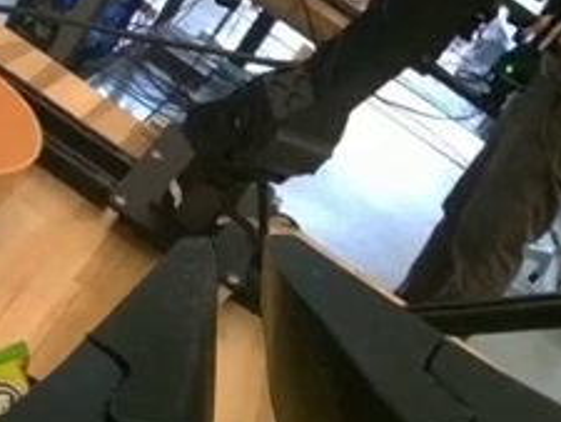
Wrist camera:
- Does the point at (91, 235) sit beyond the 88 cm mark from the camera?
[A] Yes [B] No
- B
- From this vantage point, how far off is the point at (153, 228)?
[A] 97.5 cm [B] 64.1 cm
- B
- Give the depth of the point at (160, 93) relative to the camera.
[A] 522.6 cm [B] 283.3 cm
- B
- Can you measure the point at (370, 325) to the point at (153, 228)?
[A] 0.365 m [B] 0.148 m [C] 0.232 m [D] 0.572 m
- D
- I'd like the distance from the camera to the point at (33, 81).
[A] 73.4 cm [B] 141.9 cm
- A
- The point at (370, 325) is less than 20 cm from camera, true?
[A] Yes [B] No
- A
